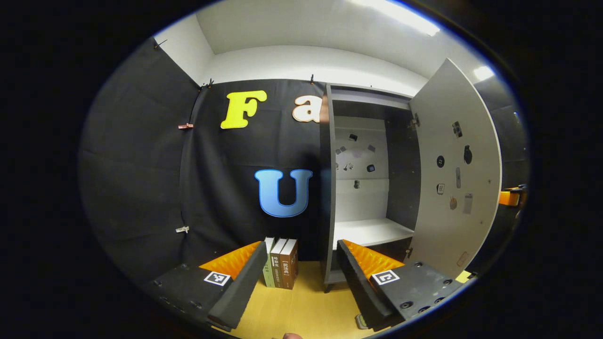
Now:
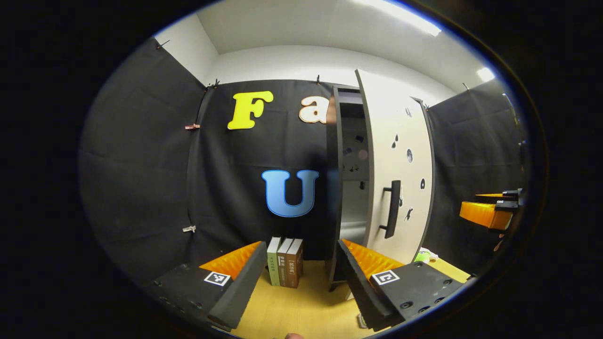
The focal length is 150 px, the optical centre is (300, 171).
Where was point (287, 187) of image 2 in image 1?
[280, 187]
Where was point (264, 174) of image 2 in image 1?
[257, 174]
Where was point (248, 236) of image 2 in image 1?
[242, 237]
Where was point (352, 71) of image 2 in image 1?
[346, 70]
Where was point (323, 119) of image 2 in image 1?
[316, 118]
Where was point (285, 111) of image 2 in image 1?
[278, 110]
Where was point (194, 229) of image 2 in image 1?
[187, 229]
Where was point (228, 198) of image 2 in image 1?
[221, 198]
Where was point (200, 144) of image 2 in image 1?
[194, 144]
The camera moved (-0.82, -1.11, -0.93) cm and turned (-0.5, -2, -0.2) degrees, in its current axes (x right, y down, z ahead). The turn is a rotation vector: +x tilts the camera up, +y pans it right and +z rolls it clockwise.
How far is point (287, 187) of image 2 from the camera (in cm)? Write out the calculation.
Same point in image 1: (280, 187)
Lens distortion: small
Corrected for the turn = (280, 187) rotated by (0.5, 2, 0.2) degrees = (285, 186)
Shift in x = 285 - 287 = -2 px, too small to triangulate
Depth ≈ 85.7 cm
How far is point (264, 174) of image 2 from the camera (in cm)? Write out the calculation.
Same point in image 1: (257, 174)
Lens distortion: small
Corrected for the turn = (257, 174) rotated by (0.5, 2, 0.2) degrees = (263, 173)
Shift in x = 263 - 264 = -1 px, too small to triangulate
Depth ≈ 84.7 cm
